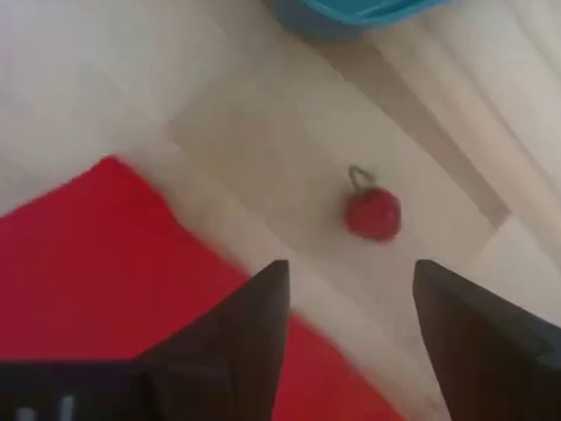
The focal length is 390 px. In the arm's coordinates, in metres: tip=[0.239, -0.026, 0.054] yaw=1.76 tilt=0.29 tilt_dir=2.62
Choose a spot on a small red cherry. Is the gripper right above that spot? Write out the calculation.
Small red cherry: pixel (373, 212)
Spot straight below the gripper: (313, 224)
Offset right in the picture: about 0.027 m
Offset up in the picture: about 0.006 m
Picture right, in the arm's axes = (cos(yaw), sin(yaw)) = (cos(1.76), sin(1.76)) = (-0.188, 0.982)
Picture up, in the arm's axes = (-sin(yaw), cos(yaw)) = (-0.982, -0.188)
Move = offset right * picture right + offset up * picture up = 0.027 * (-0.188, 0.982) + 0.006 * (-0.982, -0.188) = (-0.011, 0.025) m
Goal = tip + move = (0.239, -0.026) + (-0.011, 0.025) = (0.228, -0.001) m
Length of the move = sqrt((-0.011)^2 + 0.025^2) = 0.027 m
Lined up (within 0.02 m)? 0.027 >= 0.02, so no
